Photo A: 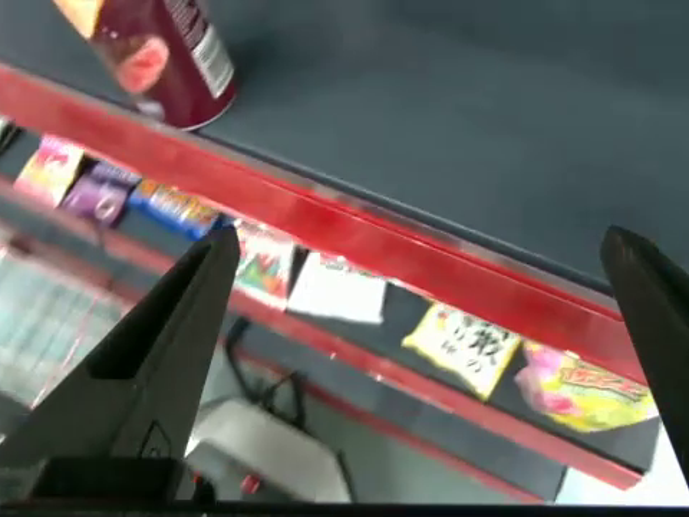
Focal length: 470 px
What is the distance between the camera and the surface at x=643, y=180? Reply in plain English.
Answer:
Looks like 9.4 inches.
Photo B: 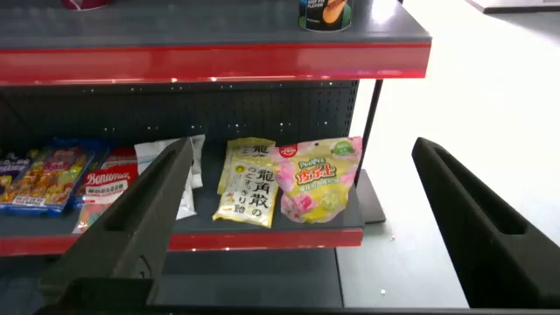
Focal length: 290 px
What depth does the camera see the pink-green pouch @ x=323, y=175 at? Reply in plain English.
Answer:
The camera is 22.7 inches from the pink-green pouch @ x=323, y=175.
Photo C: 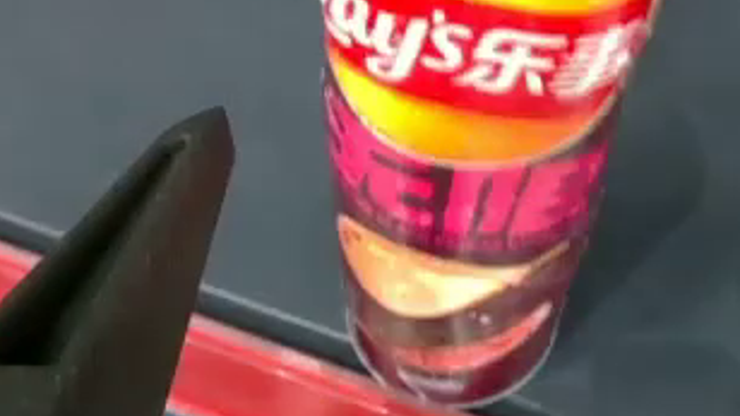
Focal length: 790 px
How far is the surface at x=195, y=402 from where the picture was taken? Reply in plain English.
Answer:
I'd say 10.4 inches.
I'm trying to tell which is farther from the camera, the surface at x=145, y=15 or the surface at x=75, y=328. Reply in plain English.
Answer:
That would be the surface at x=145, y=15.
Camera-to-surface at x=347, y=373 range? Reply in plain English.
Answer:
I'd estimate 9.4 inches.
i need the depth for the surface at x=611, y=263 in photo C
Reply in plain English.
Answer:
About 10.0 inches.
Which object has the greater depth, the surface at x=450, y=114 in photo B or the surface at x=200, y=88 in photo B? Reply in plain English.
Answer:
the surface at x=450, y=114 in photo B
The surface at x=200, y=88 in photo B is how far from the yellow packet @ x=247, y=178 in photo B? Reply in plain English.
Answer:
I get 9.9 inches.
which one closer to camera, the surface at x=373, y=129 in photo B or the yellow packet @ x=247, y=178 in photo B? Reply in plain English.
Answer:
The yellow packet @ x=247, y=178 in photo B is closer.
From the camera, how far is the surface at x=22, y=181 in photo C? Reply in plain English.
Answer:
Somewhere near 11.0 inches.
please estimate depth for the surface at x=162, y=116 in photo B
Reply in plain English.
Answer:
It's roughly 30.6 inches from the lens.
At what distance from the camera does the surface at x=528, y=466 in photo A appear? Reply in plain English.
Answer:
I'd estimate 35.6 inches.
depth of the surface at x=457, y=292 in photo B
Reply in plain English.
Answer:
The depth is 40.1 inches.
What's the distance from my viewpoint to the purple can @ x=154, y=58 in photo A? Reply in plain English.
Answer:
Around 10.0 inches.
